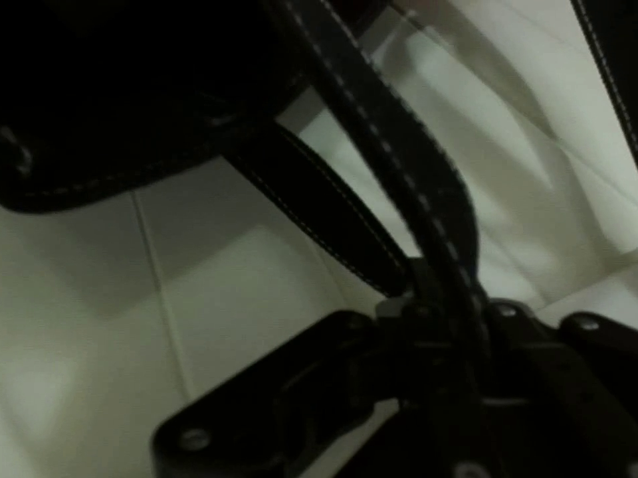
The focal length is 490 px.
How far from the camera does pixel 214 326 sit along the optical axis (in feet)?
0.799

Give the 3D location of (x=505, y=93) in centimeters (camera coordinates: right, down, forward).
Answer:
(13.2, -10.4, 34.0)

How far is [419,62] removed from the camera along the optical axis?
1.237ft

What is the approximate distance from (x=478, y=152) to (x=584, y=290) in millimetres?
112

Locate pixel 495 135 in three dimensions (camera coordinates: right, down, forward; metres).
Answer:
(0.116, -0.068, 0.314)

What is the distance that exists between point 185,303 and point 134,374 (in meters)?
0.041

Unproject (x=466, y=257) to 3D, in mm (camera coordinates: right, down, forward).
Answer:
(36, 4, 116)

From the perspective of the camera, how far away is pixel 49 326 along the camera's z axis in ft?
0.833

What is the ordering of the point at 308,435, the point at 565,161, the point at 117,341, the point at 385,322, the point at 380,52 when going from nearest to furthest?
the point at 308,435, the point at 385,322, the point at 117,341, the point at 565,161, the point at 380,52

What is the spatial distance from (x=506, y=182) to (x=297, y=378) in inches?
9.08

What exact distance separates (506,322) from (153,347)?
7.01 inches

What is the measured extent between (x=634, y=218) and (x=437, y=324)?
20.2 centimetres

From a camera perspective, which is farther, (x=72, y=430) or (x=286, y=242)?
(x=286, y=242)

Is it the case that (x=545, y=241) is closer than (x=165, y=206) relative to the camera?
Yes

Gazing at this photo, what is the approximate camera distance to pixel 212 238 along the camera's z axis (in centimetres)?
28.0

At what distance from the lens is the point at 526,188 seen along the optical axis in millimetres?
283

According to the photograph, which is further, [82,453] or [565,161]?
[565,161]

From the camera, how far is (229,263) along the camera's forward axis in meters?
0.267

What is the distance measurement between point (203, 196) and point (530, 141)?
8.22 inches

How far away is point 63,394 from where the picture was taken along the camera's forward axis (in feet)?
0.757

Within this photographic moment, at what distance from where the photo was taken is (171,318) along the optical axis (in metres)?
0.250

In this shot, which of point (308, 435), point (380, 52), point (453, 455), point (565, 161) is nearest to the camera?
point (453, 455)

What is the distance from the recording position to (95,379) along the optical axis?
234mm
